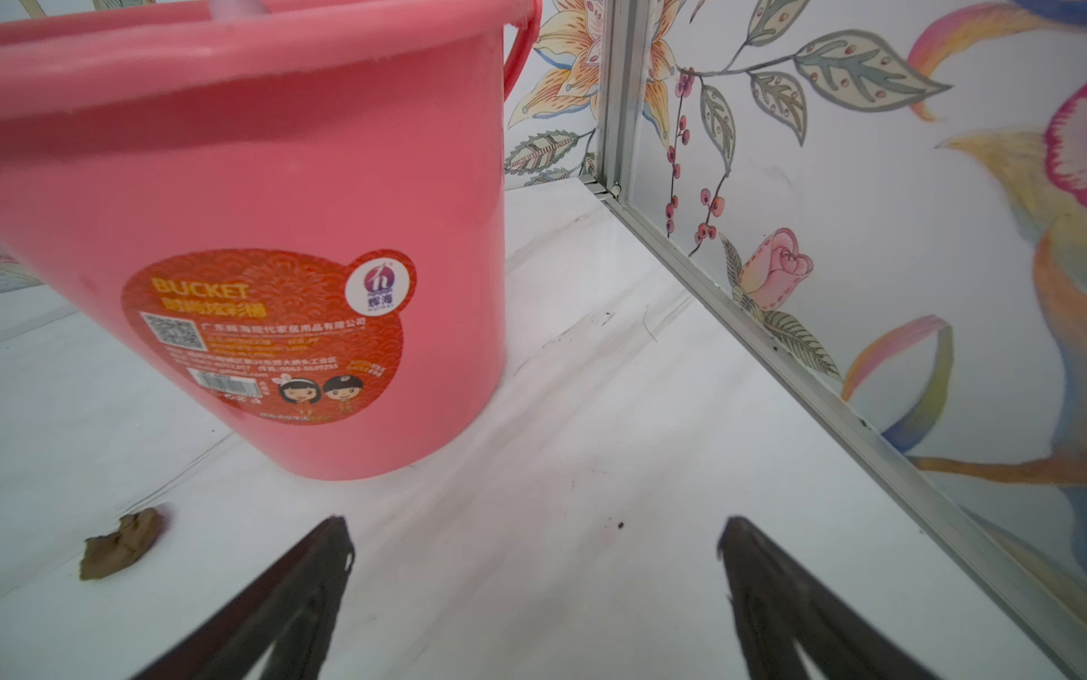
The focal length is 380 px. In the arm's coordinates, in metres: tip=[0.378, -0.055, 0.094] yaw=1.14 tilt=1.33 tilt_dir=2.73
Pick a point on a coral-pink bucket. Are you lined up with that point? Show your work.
Coral-pink bucket: at (265, 176)
Where the gripper would land if lowered straight down: (545, 639)
Error right in the picture ≈ -0.064 m
Error up in the picture ≈ 0.054 m
Picture right, in the arm's axes = (cos(yaw), sin(yaw)) = (cos(1.14), sin(1.14)) = (0.418, 0.909)
Picture up, in the arm's axes = (-sin(yaw), cos(yaw)) = (-0.909, 0.418)
Move = error right · picture right + error up · picture up = -0.064 · (0.418, 0.909) + 0.054 · (-0.909, 0.418) = (-0.076, -0.036) m
New position = tip + move = (0.378, -0.055) + (-0.076, -0.036) = (0.302, -0.091) m
Distance to move = √((-0.076)² + (-0.036)²) = 0.084 m
Lined up (within 0.02 m)? 0.084 ≥ 0.02, so no
